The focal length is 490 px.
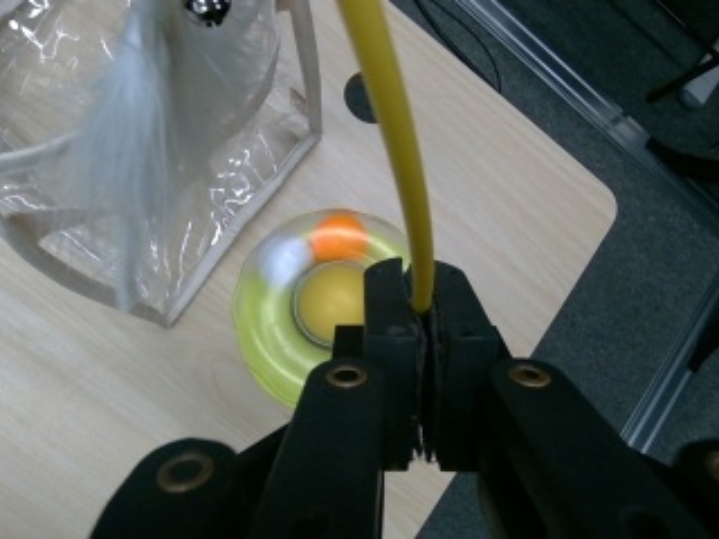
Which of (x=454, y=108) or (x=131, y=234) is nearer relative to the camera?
(x=131, y=234)

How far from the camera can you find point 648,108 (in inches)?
48.31

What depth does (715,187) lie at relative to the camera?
4.069 ft

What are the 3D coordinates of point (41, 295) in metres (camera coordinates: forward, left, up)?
(0.362, 0.235, -0.019)

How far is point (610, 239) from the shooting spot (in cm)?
117.1

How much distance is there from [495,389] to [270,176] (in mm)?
355

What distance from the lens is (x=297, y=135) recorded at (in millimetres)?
409

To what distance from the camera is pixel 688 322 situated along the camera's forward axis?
3.889 feet

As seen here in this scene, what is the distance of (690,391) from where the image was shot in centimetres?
116.6

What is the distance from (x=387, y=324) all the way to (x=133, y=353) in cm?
33.9

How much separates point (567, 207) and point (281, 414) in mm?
315

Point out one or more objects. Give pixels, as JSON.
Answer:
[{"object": "cat toy", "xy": [313, 304]}, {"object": "blurred feather", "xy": [133, 169]}]

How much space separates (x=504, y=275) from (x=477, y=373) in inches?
14.55

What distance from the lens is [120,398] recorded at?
0.365 m

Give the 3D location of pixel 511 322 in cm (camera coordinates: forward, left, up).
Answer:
(42.8, -13.4, -4.7)

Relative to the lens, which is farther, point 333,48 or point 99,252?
point 333,48

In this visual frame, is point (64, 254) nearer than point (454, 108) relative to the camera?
Yes

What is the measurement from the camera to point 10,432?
350 millimetres
